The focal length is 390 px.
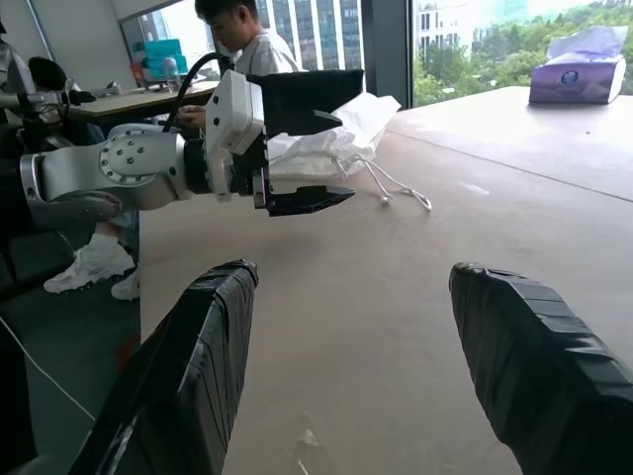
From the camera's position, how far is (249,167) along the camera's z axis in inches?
11.76

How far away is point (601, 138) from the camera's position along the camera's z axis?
1.604 feet

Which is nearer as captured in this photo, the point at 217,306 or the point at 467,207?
the point at 217,306

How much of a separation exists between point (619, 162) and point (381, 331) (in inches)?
14.25

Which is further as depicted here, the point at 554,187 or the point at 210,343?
the point at 554,187

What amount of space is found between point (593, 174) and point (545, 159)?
0.208 feet

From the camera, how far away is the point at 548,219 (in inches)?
12.96

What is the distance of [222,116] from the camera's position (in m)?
0.281

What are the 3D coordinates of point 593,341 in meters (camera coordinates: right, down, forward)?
(0.045, 0.017, 0.061)

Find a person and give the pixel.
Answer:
(251,40)

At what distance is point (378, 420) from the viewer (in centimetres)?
18.3

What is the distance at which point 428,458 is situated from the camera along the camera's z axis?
0.165 meters

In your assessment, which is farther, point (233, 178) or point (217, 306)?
point (233, 178)

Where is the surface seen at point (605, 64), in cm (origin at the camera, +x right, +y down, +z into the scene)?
(45.9, -27.1, 60.2)

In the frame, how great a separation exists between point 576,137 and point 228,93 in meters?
0.472

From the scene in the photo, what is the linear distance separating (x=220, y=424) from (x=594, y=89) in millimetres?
788

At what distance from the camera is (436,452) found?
16.6 centimetres

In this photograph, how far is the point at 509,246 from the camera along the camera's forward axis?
300mm
